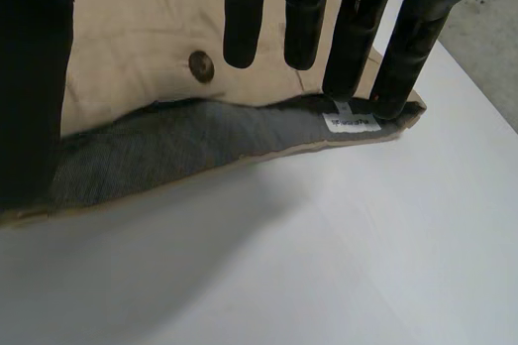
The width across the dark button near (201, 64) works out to 18 millimeters.
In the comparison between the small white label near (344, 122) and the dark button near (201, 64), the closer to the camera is the dark button.
